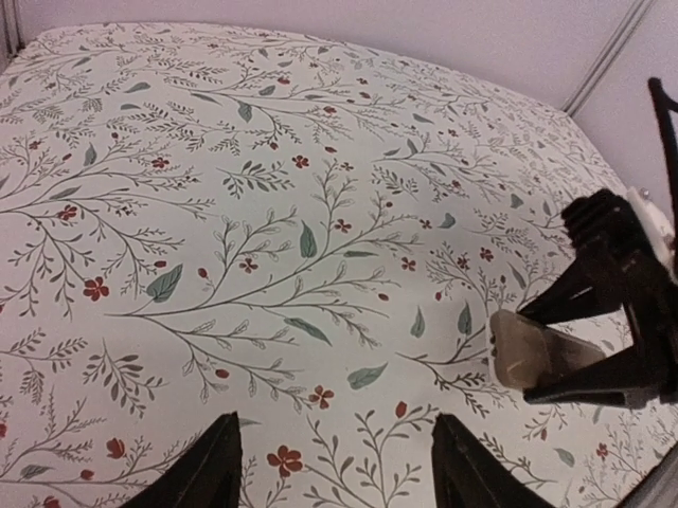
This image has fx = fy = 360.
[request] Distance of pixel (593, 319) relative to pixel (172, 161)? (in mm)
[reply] I get 457 mm.
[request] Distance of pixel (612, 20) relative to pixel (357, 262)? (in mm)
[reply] I get 864 mm.
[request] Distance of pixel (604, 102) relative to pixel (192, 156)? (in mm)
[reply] I get 916 mm.
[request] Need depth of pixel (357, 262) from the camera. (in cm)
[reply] About 27.9 cm from the camera.
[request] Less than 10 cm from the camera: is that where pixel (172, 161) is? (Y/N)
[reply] N
